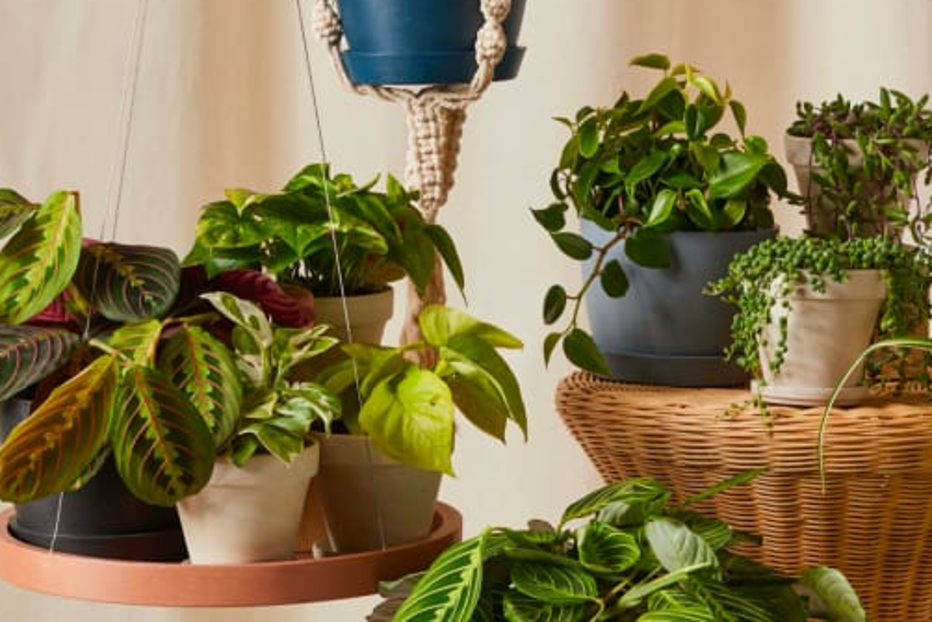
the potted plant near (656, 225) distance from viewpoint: 2.2 m
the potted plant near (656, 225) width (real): 0.2 m
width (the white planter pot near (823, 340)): 0.1 m
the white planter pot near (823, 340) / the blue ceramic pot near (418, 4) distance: 0.4 m
